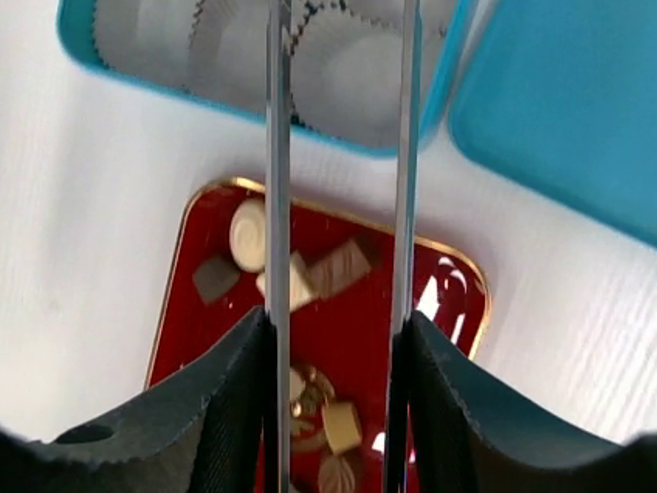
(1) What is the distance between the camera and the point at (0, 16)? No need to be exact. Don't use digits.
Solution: thirty-six centimetres
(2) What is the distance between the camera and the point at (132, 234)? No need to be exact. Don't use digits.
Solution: thirty-six centimetres
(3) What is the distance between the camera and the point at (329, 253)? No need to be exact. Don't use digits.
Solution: thirty-two centimetres
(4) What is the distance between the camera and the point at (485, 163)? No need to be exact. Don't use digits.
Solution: thirty centimetres
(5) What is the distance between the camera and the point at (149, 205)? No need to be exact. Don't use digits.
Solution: thirty-five centimetres
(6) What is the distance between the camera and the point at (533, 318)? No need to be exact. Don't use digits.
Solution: thirty-one centimetres
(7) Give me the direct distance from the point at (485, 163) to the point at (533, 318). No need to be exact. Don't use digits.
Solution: eight centimetres
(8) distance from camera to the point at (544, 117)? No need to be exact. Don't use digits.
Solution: twenty-nine centimetres
